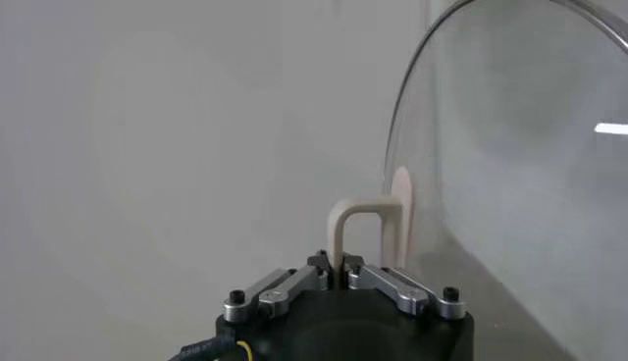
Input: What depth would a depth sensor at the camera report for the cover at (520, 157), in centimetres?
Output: 34.5 cm
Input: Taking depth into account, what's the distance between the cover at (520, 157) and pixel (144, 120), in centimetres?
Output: 63.1 cm
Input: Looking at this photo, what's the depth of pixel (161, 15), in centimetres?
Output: 57.8 cm
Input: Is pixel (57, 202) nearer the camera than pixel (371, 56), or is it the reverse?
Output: Pixel (371, 56)
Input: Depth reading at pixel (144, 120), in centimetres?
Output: 62.7 cm
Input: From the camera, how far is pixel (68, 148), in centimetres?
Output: 64.6 cm
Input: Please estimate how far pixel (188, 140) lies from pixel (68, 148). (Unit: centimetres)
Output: 25.2 cm
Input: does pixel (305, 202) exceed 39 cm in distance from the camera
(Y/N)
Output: Y
